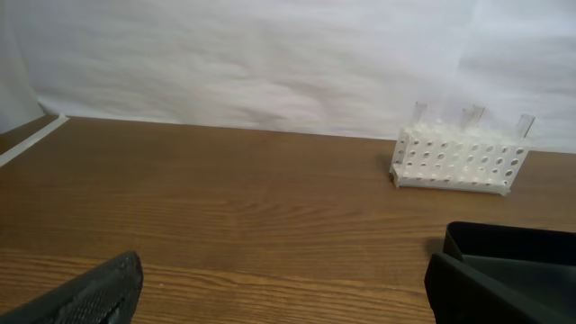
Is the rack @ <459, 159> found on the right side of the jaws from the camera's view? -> Yep.
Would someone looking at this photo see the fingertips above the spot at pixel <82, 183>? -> Nope.
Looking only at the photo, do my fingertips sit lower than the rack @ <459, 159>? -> Yep.
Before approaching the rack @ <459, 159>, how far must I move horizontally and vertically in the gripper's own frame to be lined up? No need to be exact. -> Right 10 inches / down 5 inches.
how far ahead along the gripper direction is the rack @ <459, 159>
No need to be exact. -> 13 inches.
